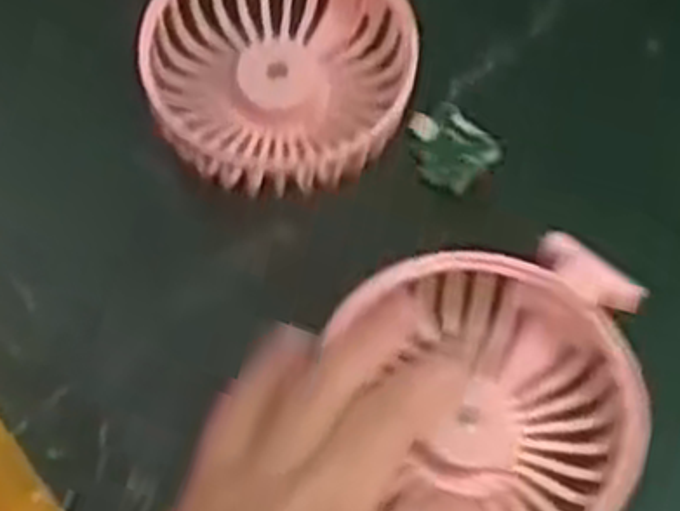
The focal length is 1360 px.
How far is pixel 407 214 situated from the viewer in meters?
0.436

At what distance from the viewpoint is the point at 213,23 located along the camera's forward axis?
462 millimetres

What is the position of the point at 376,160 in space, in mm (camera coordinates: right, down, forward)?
(12, -31, 441)

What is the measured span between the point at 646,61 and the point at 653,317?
102 millimetres

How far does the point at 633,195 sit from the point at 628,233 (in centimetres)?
1.6

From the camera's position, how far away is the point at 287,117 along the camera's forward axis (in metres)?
0.451

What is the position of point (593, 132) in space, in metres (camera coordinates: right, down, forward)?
(0.085, -0.041, 0.461)

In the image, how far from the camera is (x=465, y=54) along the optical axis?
47.6 centimetres

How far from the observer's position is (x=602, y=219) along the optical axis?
1.445 feet

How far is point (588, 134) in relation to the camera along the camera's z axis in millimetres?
461

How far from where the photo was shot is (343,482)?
35.7 cm

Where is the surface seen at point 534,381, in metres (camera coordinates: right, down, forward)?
(0.057, 0.037, 0.412)

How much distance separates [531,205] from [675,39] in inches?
3.68

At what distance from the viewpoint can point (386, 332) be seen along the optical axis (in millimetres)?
394

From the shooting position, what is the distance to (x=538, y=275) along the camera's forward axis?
41.1 cm

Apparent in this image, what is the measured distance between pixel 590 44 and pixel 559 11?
1.8cm
